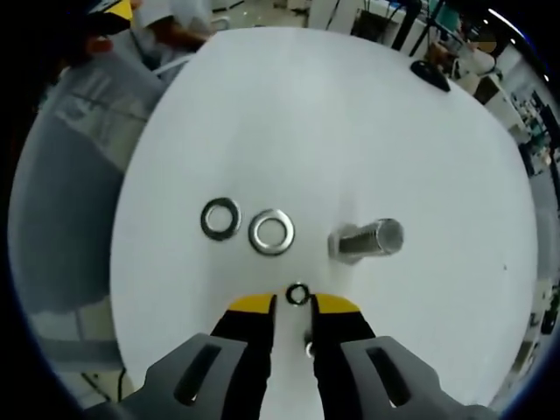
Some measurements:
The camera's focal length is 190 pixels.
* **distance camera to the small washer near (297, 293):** 12.7 cm
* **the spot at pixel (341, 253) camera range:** 11.8 cm
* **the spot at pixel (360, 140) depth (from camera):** 15.9 cm
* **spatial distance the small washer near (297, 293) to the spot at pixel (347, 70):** 27.5 cm
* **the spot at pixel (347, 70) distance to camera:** 19.0 cm
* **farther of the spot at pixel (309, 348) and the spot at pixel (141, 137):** the spot at pixel (141, 137)
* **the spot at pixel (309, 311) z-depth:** 12.3 cm
